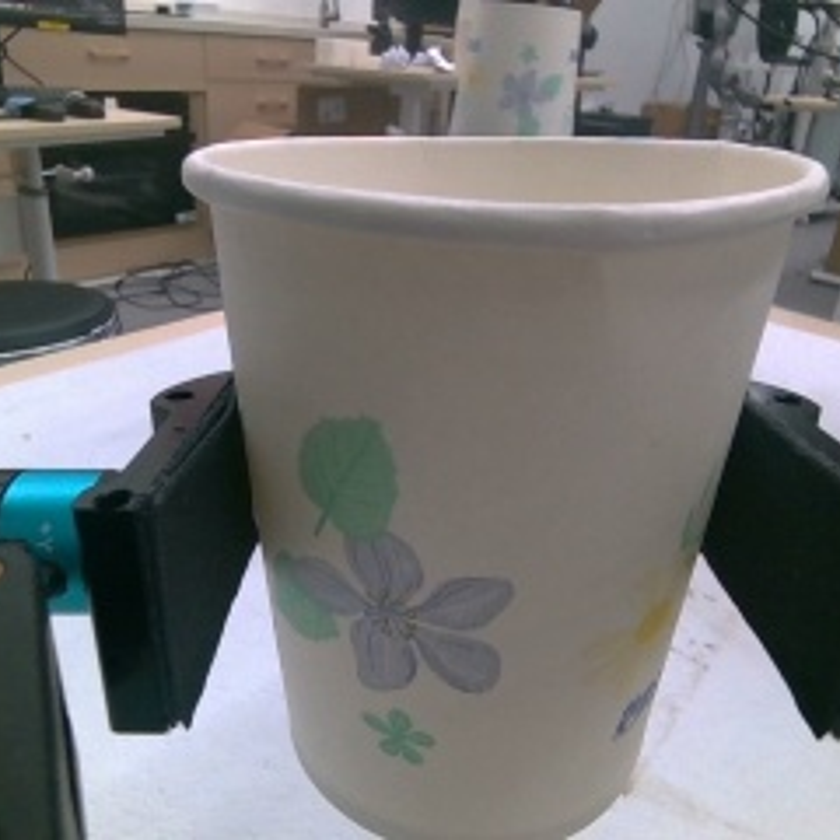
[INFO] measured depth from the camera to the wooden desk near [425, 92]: 225.8 centimetres
